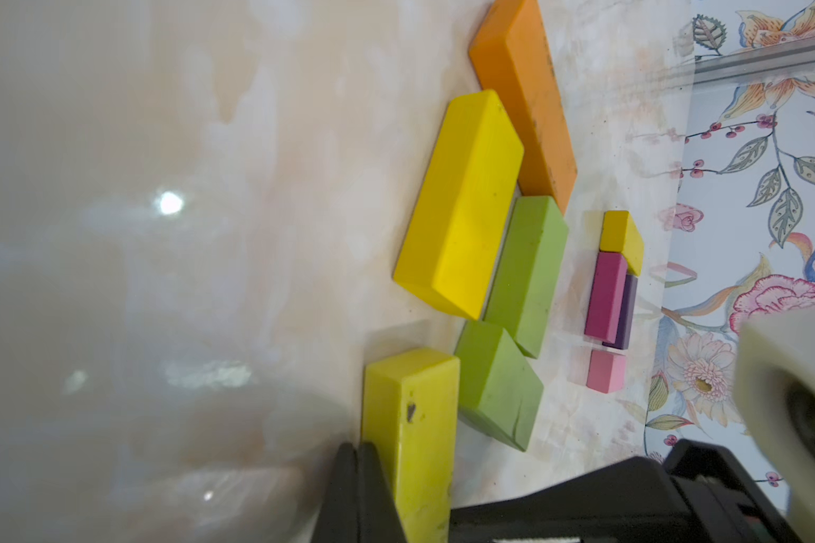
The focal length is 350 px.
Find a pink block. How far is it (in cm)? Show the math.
Location: (604, 371)
Edge pixels: (603, 392), (610, 352)
Size in pixels = sqrt((610 - 603)**2 + (392 - 352)**2) = 41 px
Actual size ~ 3.0 cm
Depth = focal length * actual size / size in pixels = 350 * 3.0 / 41 = 25.6 cm
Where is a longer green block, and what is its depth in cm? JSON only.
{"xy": [528, 273], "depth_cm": 14.1}
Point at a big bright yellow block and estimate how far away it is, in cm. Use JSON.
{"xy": [460, 201], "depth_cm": 9.7}
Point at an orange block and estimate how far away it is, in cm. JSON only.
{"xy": [524, 91], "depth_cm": 12.0}
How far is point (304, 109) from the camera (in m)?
0.08
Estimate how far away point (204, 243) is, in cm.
6.5
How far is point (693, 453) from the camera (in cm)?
12.6
